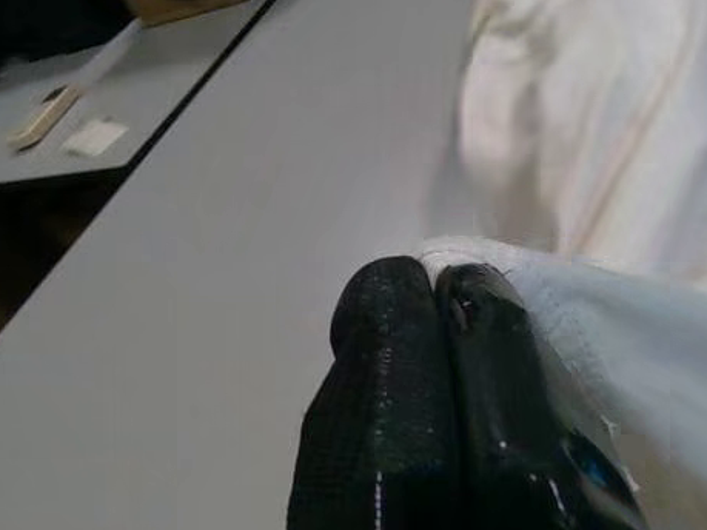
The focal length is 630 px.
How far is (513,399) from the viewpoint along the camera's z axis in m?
0.063

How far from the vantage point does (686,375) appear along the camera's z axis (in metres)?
0.089

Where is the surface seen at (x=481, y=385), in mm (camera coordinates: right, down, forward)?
(13, 13, 65)

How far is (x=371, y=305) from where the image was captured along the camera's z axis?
7.9 centimetres

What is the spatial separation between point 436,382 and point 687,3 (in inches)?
9.57

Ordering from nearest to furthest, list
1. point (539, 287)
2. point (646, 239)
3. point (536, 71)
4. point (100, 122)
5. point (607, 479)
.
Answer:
point (607, 479) < point (539, 287) < point (646, 239) < point (536, 71) < point (100, 122)

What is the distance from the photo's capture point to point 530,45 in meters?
0.300

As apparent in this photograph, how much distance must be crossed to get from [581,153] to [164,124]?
0.558 m

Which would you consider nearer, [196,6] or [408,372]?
[408,372]

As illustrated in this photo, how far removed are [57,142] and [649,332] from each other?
2.680 ft

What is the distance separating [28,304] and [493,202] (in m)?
0.440

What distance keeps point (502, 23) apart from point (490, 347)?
308 mm

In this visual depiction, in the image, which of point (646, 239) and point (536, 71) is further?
point (536, 71)

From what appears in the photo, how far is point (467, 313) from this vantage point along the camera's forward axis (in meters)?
0.077

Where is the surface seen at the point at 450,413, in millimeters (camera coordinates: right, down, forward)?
(10, 15, 63)

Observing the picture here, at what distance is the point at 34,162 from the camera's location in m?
0.767

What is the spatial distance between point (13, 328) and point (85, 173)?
0.216 metres

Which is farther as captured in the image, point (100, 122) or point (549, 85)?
point (100, 122)

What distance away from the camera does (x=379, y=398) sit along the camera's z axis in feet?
0.203

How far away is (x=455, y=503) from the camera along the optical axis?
59mm

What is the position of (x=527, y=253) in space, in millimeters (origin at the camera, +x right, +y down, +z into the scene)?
(26, -2, 92)

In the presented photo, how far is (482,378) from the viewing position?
0.065 meters

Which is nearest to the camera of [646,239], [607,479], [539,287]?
[607,479]
